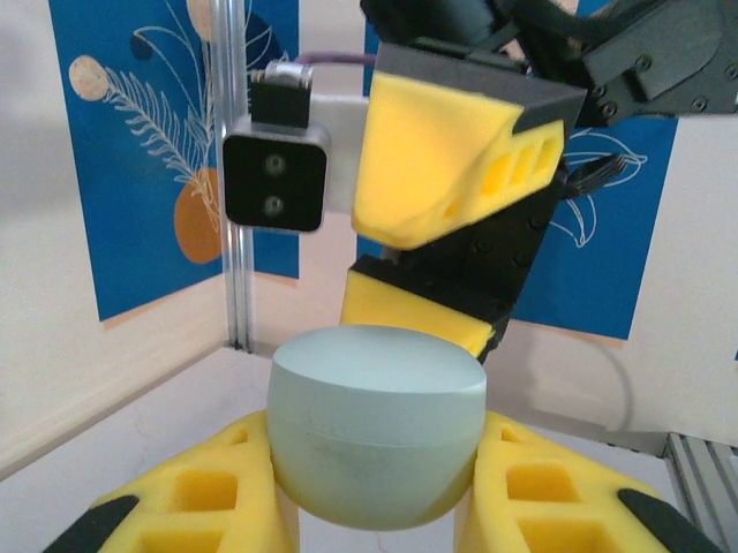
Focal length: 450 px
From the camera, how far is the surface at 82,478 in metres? 0.508 m.
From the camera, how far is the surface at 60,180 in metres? 0.534 m.
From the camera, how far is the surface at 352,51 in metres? 0.676 m.
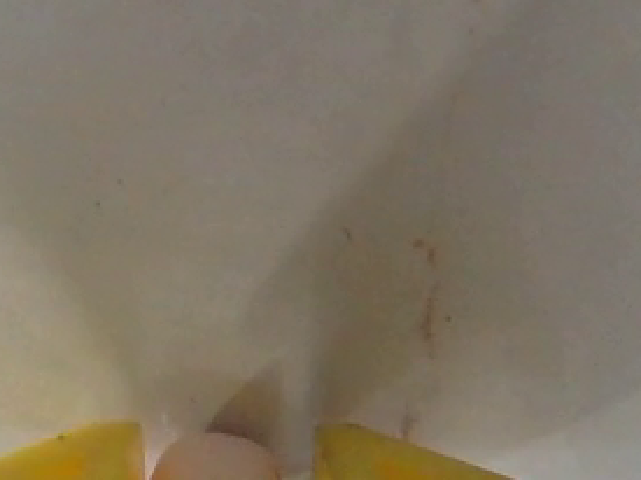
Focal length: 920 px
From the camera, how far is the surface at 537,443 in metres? 0.102 m.
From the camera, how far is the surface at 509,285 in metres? 0.086 m.
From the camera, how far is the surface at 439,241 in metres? 0.081 m.
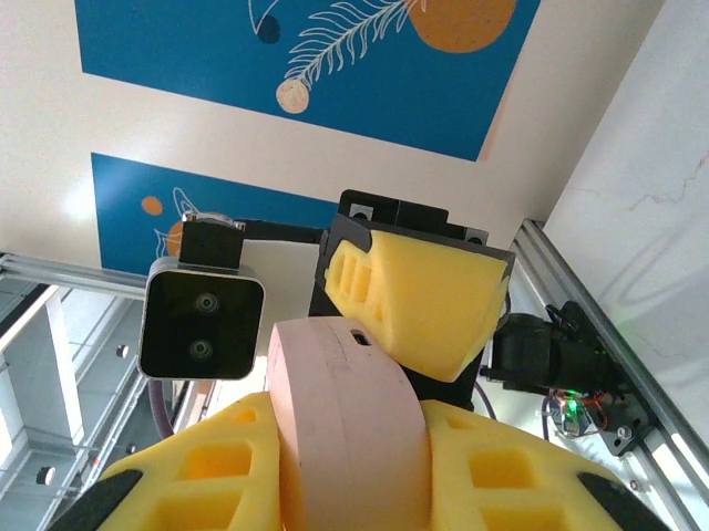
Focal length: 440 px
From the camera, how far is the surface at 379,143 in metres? 0.689 m.
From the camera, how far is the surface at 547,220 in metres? 0.692 m.
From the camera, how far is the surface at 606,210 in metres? 0.563 m.
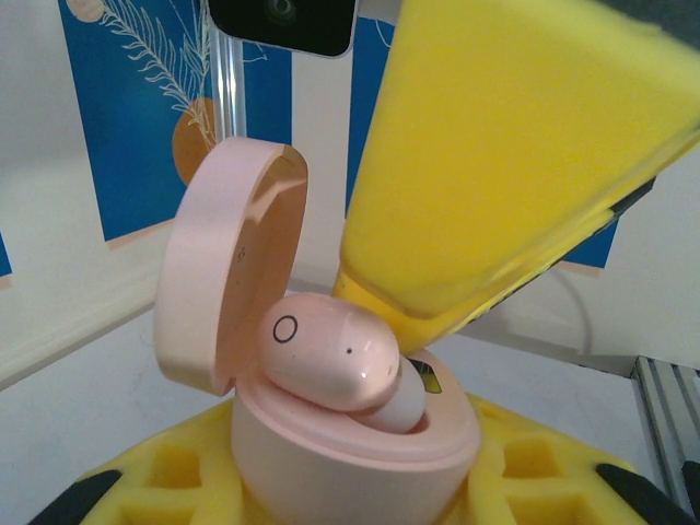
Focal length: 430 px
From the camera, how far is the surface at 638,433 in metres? 0.492 m.
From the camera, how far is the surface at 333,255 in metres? 0.811 m.
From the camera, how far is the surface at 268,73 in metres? 0.742 m.
